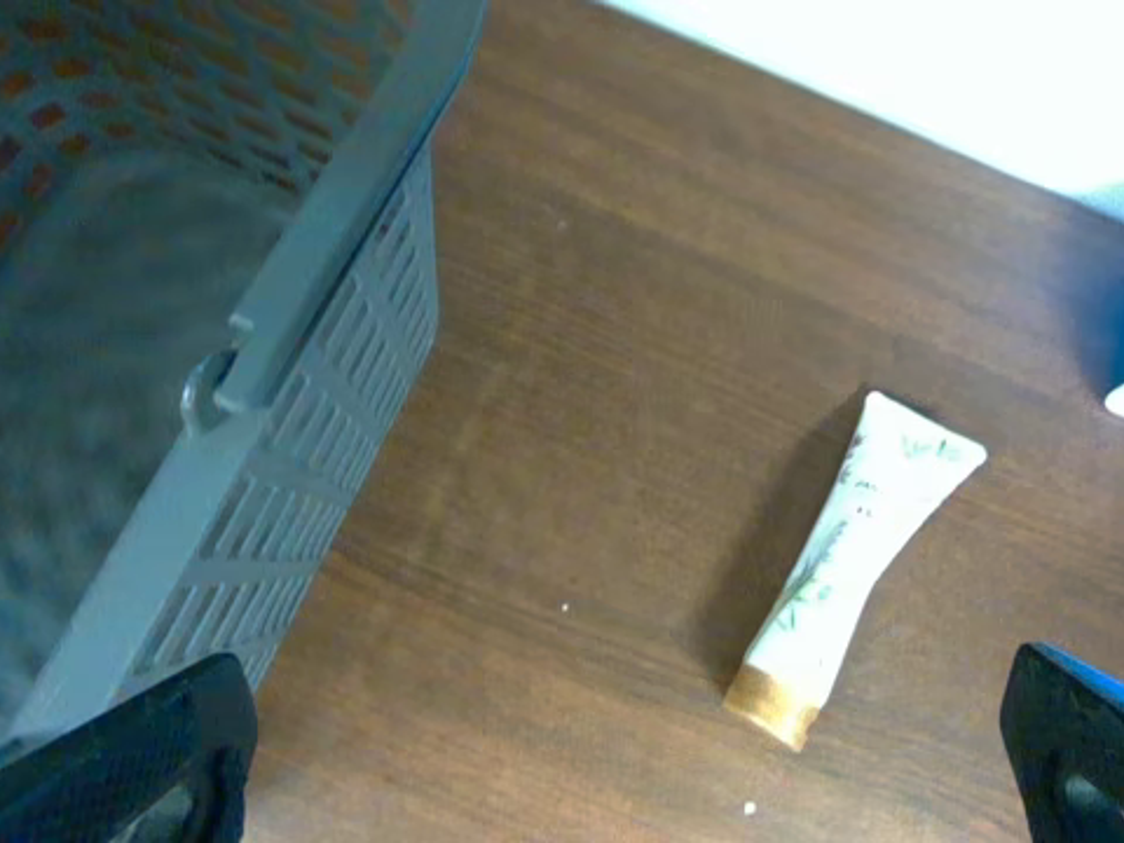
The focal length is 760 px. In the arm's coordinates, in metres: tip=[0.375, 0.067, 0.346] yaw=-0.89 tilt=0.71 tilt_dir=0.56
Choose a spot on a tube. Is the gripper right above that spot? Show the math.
Tube: pixel (909, 460)
Going straight down, the gripper lands at: (569, 631)
Error right in the picture ≈ 0.200 m
Error up in the picture ≈ 0.102 m
Picture right, in the arm's axes = (cos(yaw), sin(yaw)) = (cos(-0.89), sin(-0.89)) = (0.629, -0.777)
Picture up, in the arm's axes = (-sin(yaw), cos(yaw)) = (0.777, 0.629)
Move = error right × picture right + error up × picture up = 0.200 × (0.629, -0.777) + 0.102 × (0.777, 0.629) = (0.205, -0.091) m
Target = tip + move = (0.375, 0.067) + (0.205, -0.091) = (0.580, -0.024) m
Distance to move = √(0.205² + (-0.091)²) = 0.224 m
Lined up (within 0.02 m)? 0.224 ≥ 0.02, so no
